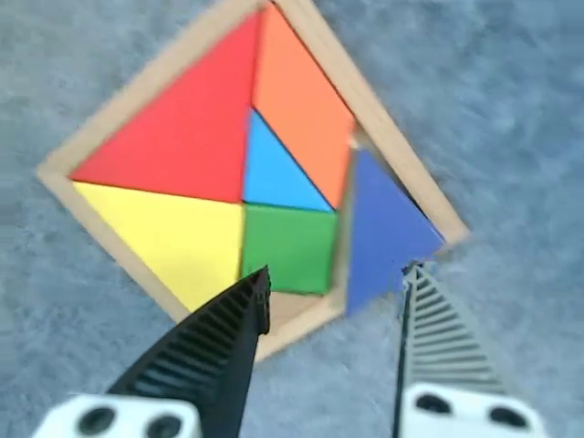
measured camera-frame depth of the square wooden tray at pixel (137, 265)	167 mm
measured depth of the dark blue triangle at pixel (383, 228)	154 mm
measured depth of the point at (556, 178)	150 mm
